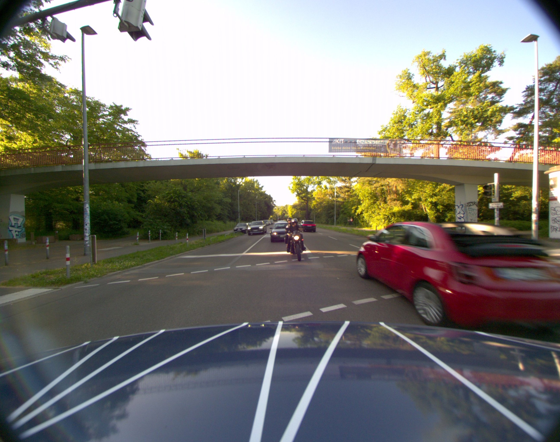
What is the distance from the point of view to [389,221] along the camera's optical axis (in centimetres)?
2557

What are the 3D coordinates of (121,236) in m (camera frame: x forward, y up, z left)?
(20.64, -1.36, 16.80)

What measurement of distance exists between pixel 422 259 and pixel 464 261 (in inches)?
24.9

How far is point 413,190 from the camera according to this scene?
25243mm

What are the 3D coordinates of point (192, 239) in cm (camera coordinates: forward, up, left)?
(1836, -155, 827)

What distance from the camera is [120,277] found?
21.7ft

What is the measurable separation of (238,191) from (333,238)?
4132 centimetres

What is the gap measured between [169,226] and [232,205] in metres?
26.7

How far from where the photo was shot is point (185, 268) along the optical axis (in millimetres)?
7475

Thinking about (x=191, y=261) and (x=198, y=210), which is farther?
(x=198, y=210)

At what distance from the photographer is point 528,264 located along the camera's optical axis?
178 centimetres

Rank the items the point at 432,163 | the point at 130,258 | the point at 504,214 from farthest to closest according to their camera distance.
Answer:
1. the point at 504,214
2. the point at 432,163
3. the point at 130,258

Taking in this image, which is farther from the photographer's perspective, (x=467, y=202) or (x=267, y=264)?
(x=467, y=202)

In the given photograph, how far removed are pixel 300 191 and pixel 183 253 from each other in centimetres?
6039

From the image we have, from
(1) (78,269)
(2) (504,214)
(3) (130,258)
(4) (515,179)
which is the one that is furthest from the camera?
(2) (504,214)

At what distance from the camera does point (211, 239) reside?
57.7 feet

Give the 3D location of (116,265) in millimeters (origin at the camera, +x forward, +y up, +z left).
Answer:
(7799, -1662, 6510)

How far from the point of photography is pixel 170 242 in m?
16.4

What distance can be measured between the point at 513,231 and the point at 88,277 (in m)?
28.3

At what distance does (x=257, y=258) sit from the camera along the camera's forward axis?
8.71 meters

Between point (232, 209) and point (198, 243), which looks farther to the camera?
point (232, 209)

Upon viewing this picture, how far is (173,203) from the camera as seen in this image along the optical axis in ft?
64.7

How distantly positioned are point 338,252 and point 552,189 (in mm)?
12381
